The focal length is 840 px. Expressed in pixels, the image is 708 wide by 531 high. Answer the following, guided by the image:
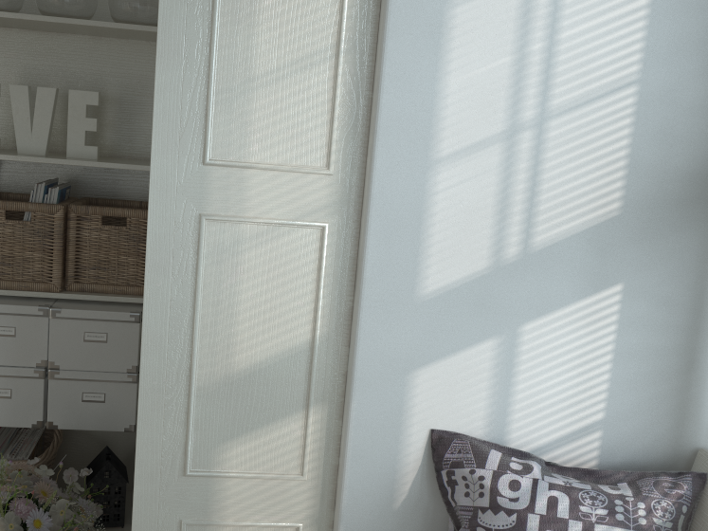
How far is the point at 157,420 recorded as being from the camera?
1607 mm

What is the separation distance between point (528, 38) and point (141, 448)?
41.9 inches

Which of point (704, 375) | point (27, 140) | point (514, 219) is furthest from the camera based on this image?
point (27, 140)

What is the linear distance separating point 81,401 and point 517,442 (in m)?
1.43

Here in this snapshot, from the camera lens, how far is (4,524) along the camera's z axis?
6.53 ft

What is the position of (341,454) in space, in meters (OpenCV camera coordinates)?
(-0.02, 0.37, 1.65)

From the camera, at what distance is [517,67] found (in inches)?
61.5

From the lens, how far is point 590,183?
1.62 metres

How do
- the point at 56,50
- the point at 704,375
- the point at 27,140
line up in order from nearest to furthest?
1. the point at 704,375
2. the point at 27,140
3. the point at 56,50

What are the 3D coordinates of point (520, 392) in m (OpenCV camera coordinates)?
(0.33, 0.25, 1.67)

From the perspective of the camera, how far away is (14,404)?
2.50 meters

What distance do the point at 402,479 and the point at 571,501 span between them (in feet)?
1.05

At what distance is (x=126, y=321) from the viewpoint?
2.49 metres

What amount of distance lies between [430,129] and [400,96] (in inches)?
3.3

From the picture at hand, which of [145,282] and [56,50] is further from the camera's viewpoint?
[56,50]

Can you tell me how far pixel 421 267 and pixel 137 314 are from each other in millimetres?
1195

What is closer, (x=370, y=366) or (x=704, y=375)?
(x=370, y=366)

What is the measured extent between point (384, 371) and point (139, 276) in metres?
1.24

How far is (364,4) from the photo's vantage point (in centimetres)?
154

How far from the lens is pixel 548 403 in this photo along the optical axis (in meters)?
1.69

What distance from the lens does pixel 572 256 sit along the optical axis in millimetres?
1642

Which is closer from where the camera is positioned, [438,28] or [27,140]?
[438,28]

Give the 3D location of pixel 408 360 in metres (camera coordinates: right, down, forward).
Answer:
(0.11, 0.18, 1.63)
